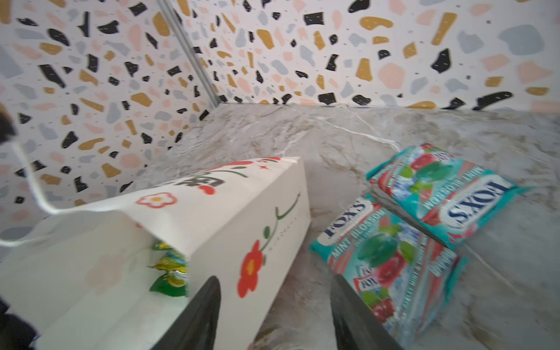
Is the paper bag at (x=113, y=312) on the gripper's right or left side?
Left
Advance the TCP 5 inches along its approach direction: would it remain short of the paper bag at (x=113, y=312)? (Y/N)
N
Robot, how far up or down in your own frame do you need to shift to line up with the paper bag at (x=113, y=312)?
Down by 6 inches
